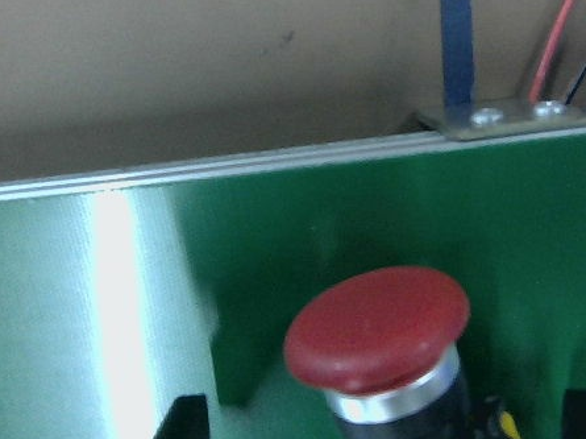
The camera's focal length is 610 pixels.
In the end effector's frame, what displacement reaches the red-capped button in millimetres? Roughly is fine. left by 3, up by 33 and back by 32
